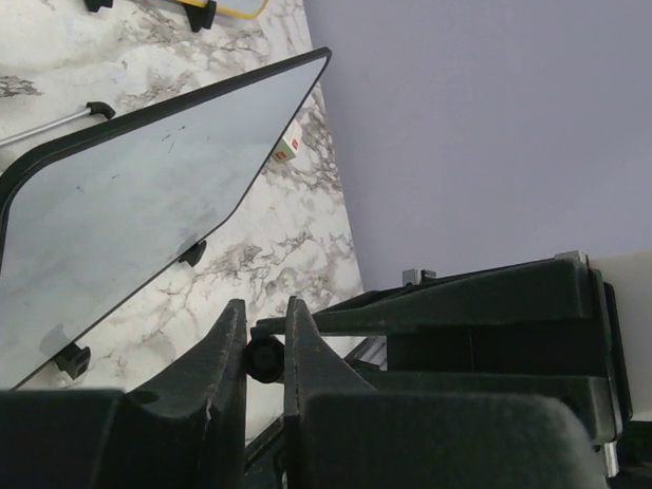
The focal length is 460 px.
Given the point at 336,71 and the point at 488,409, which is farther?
the point at 336,71

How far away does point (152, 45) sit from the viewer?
467 millimetres

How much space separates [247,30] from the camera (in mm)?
640

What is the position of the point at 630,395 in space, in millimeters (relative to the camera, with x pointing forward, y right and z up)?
(168, 107, -53)

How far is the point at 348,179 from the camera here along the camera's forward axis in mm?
885

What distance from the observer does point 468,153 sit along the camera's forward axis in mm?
788

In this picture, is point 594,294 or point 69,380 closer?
point 594,294

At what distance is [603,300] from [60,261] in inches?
8.92

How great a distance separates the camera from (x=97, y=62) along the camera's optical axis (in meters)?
0.400

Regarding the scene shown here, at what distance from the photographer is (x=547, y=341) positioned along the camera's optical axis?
0.172 m

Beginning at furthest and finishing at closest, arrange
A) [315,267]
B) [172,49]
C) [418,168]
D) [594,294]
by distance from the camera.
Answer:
[418,168]
[315,267]
[172,49]
[594,294]

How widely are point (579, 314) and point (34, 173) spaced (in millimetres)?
192

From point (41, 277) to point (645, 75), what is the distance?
78.4 centimetres

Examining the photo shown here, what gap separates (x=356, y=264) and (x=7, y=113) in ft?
2.044

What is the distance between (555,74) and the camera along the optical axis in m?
0.718

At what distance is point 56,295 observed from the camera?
0.231 m

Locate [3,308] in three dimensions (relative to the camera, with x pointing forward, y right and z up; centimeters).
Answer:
(19.1, -14.3, -2.9)

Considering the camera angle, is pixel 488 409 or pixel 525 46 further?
pixel 525 46

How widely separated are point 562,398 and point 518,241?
0.670 m

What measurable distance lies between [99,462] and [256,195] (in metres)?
0.574

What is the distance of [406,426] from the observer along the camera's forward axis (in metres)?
0.033

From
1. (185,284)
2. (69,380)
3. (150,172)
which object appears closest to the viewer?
(150,172)

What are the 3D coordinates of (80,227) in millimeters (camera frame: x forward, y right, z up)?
(203, -113, 8)
